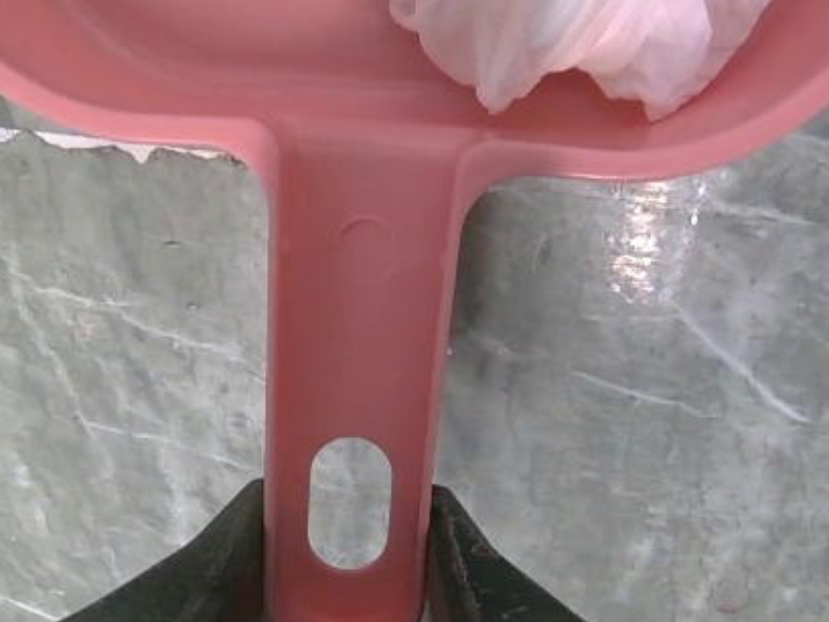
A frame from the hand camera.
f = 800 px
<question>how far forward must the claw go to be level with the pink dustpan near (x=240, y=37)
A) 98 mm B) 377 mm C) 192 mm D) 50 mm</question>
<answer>D) 50 mm</answer>
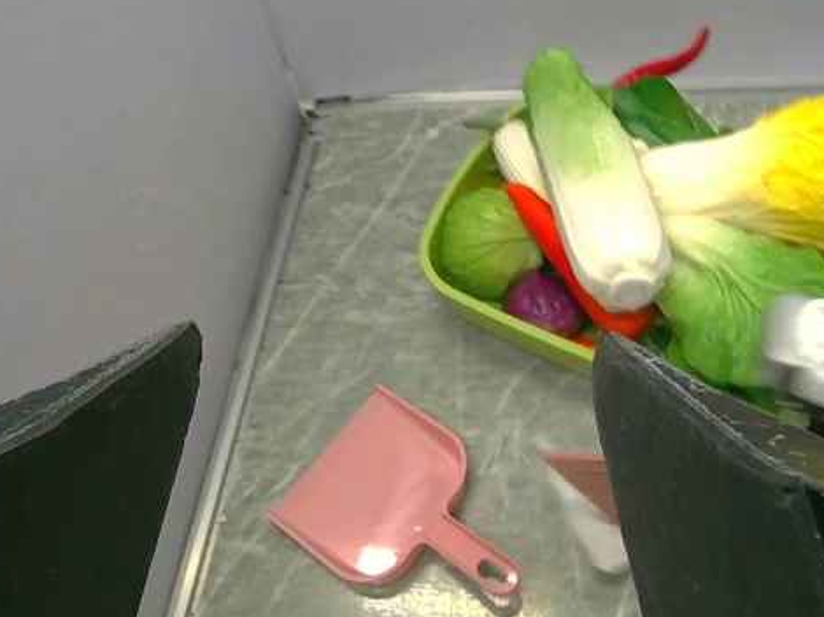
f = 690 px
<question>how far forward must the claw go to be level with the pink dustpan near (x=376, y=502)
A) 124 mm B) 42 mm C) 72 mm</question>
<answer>A) 124 mm</answer>
